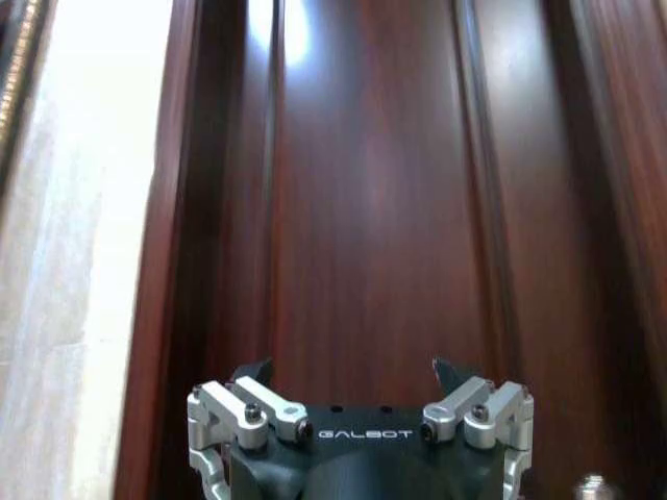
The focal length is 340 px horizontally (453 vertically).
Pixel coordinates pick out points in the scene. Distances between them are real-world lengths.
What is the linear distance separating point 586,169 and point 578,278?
0.286 feet

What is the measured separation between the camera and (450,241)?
0.381 meters

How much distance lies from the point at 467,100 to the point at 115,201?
0.502 m

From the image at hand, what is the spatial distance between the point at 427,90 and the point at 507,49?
9.6cm

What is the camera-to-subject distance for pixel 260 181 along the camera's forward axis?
475 millimetres

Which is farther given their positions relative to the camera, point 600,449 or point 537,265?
point 537,265

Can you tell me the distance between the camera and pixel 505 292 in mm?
349

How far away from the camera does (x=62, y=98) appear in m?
0.590

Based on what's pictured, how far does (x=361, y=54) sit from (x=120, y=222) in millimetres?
387

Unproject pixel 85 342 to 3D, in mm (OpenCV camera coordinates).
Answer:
(-346, 92, 466)

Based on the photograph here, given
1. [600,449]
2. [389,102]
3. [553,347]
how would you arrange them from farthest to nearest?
1. [389,102]
2. [553,347]
3. [600,449]

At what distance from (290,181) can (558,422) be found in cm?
36.1

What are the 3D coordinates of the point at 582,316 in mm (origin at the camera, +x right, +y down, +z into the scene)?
(230, 44, 314)

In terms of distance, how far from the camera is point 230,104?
52.9 centimetres

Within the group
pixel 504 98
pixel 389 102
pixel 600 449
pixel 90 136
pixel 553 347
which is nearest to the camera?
pixel 600 449

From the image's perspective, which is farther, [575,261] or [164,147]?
[164,147]

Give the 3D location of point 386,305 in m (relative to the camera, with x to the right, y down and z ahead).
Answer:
(0.057, 0.044, 0.387)

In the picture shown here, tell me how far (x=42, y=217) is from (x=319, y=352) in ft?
1.686

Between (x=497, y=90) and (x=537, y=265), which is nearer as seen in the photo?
(x=537, y=265)

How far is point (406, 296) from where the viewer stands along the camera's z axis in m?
0.382

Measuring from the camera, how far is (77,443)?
0.436 meters

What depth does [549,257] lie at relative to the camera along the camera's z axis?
1.107ft

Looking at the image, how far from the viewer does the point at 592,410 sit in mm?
295
